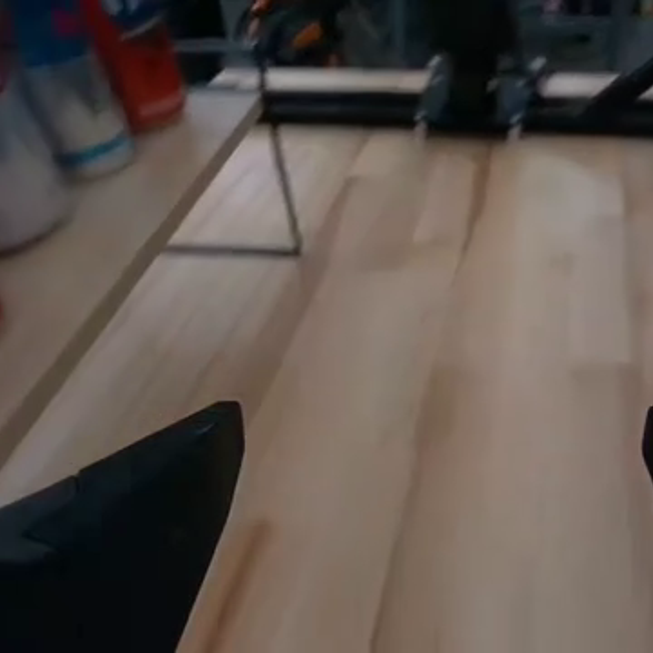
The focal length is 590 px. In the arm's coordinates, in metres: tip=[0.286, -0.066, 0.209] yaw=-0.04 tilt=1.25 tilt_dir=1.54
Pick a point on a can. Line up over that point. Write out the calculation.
Can: pixel (68, 84)
Going straight down, the gripper lands: below the picture
Error right in the picture ≈ -0.185 m
Error up in the picture ≈ 0.248 m
Picture right, in the arm's axes = (cos(yaw), sin(yaw)) = (cos(-0.04), sin(-0.04)) = (0.999, -0.040)
Picture up, in the arm's axes = (-sin(yaw), cos(yaw)) = (0.040, 0.999)
Move = error right × picture right + error up × picture up = -0.185 × (0.999, -0.040) + 0.248 × (0.040, 0.999) = (-0.175, 0.255) m
Goal = tip + move = (0.286, -0.066) + (-0.175, 0.255) = (0.111, 0.189) m
Length of the move = √((-0.175)² + 0.255²) = 0.309 m
Already lined up (within 0.02 m)? 0.309 ≥ 0.02, so no
